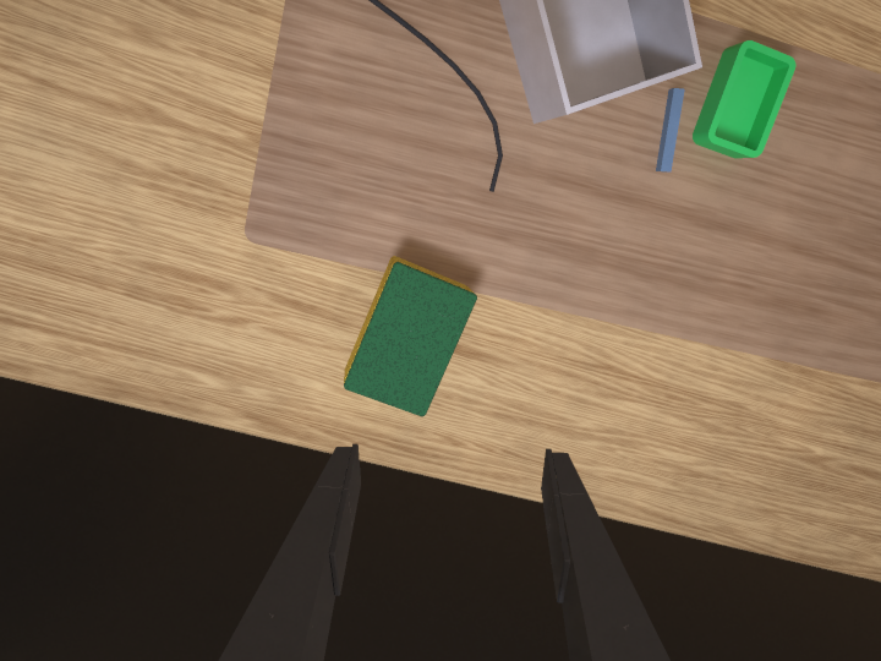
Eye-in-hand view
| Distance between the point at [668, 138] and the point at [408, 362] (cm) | 26 centimeters |
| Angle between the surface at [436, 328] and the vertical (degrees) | 90 deg |
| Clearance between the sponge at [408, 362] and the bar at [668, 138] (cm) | 17 centimeters |
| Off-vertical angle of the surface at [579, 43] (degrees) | 90 deg |
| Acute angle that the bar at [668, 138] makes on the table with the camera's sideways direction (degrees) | 85 deg |
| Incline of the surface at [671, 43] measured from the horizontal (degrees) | 90 deg |
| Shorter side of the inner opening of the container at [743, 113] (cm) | 4 centimeters |
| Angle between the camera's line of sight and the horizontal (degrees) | 74 deg |
